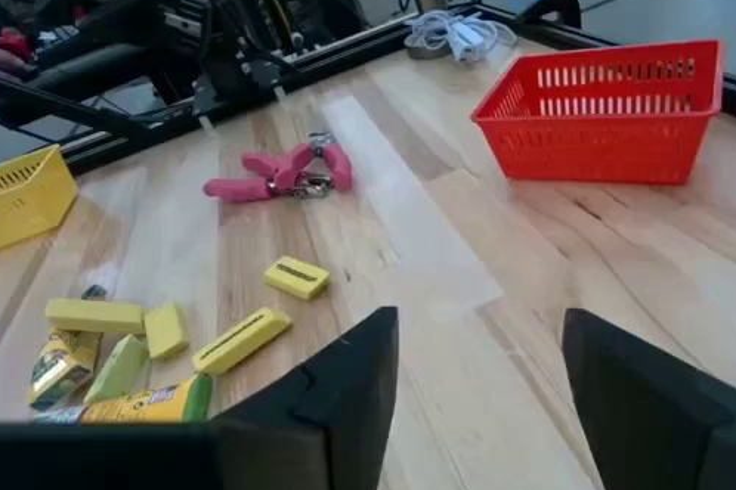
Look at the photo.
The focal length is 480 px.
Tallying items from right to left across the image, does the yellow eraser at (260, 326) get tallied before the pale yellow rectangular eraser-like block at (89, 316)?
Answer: Yes
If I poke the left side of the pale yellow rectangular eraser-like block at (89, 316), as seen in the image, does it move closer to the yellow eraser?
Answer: Yes
